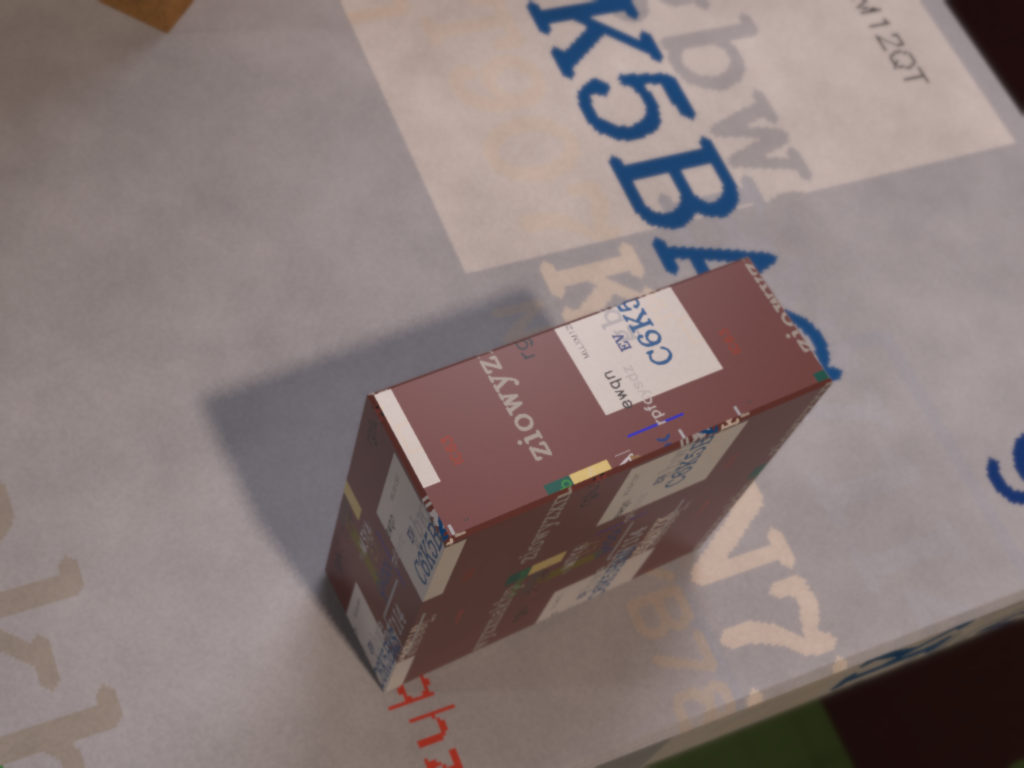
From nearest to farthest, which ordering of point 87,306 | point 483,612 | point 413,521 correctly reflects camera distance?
point 413,521 < point 483,612 < point 87,306

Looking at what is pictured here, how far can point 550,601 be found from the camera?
28.3cm

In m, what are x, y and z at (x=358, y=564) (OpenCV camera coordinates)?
(-0.029, 0.034, 0.265)

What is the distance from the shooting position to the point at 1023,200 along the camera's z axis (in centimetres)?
38.4

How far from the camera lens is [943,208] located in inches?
14.83

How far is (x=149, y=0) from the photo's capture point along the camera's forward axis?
0.345 metres

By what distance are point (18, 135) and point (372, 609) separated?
14.7 centimetres

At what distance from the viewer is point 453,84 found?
0.363m

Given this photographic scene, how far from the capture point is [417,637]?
10.07 inches

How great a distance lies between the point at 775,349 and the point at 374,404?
0.072 metres

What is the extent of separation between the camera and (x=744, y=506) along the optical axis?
0.319 meters

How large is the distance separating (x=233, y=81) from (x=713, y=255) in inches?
4.98

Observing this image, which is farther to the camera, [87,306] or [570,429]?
[87,306]

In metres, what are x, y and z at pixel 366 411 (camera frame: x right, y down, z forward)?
(-0.024, 0.004, 0.230)

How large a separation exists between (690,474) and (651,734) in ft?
0.215

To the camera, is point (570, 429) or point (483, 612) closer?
point (570, 429)

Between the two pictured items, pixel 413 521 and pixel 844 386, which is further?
pixel 844 386

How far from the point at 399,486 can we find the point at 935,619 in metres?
0.146

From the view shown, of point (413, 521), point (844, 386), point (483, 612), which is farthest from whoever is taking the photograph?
point (844, 386)

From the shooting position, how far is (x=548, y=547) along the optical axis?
24.7 centimetres

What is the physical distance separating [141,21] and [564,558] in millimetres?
184

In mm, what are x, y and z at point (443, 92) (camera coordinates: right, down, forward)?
(-17, -74, 361)

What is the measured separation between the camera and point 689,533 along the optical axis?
0.293 m
